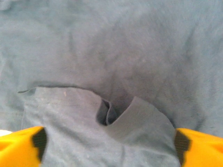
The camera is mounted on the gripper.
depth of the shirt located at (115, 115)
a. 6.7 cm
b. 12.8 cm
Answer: b
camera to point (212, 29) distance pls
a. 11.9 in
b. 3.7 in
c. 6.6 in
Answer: b
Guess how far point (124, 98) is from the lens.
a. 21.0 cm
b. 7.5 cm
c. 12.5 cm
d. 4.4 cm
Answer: c
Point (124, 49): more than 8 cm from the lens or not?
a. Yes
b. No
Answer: a
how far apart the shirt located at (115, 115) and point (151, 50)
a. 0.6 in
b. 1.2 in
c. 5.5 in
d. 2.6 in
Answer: d
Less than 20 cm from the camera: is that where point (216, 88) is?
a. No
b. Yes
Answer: b
